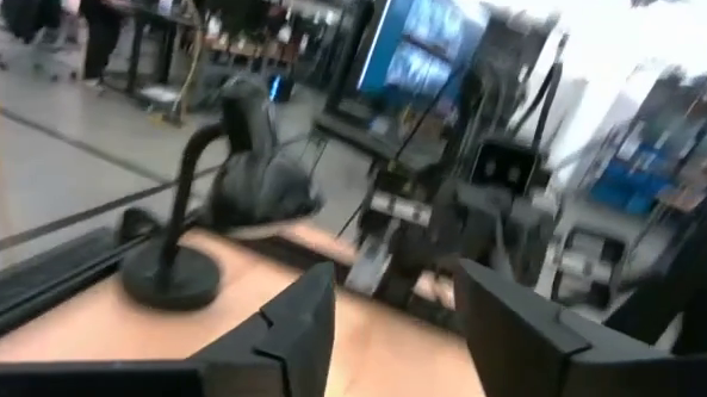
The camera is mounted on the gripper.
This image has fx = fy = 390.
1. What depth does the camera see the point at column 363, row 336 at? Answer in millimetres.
around 544 millimetres
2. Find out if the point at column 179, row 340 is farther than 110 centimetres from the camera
no
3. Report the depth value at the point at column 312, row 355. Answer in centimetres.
around 7.6 centimetres
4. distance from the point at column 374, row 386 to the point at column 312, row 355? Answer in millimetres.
around 438 millimetres
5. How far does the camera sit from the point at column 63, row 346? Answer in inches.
around 14.8 inches
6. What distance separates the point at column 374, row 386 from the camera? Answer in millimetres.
around 465 millimetres
